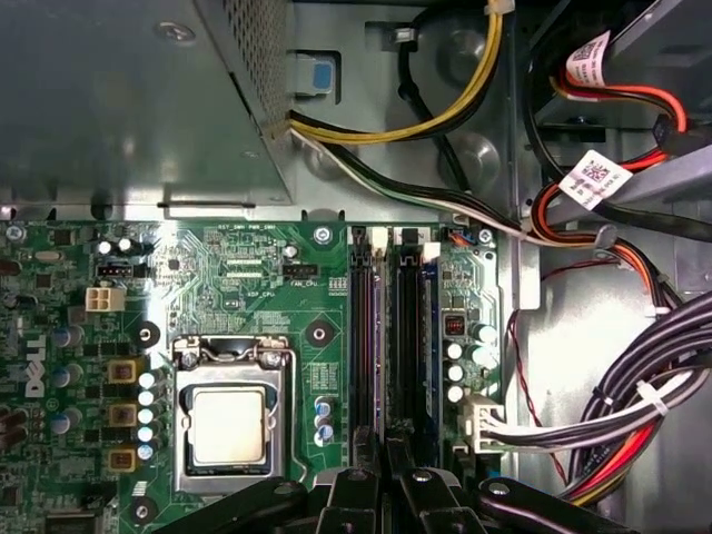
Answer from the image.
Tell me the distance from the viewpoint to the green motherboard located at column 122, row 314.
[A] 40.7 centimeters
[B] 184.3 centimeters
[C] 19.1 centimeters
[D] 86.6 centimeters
C
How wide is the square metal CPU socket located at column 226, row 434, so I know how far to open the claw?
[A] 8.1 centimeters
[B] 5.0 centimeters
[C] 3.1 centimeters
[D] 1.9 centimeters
C
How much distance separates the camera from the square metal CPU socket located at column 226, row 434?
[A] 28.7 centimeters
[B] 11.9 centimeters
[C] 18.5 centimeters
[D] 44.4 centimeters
C
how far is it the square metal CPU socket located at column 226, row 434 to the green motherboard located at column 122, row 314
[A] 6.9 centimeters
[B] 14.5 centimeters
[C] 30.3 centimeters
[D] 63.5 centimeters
A
